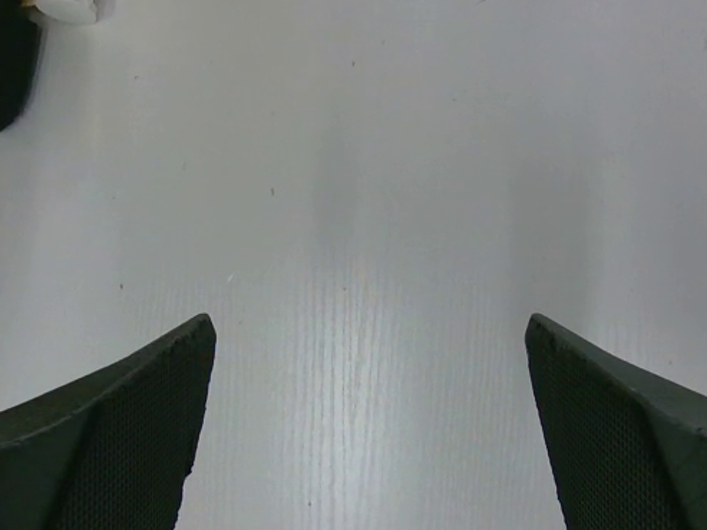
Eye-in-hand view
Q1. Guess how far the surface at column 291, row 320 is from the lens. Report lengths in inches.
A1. It's about 12.7 inches away.

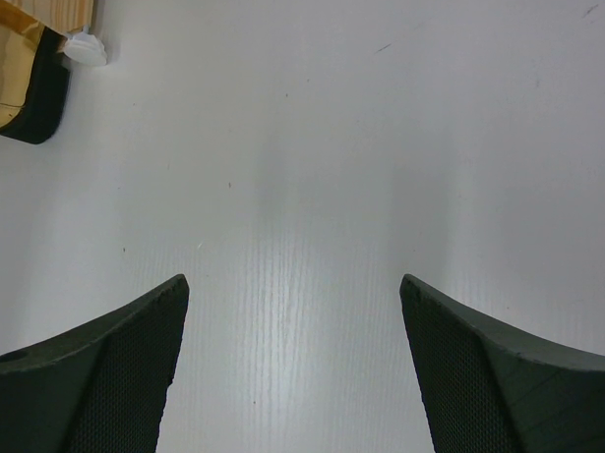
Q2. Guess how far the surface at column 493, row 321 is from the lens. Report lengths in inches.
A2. It's about 3.7 inches away.

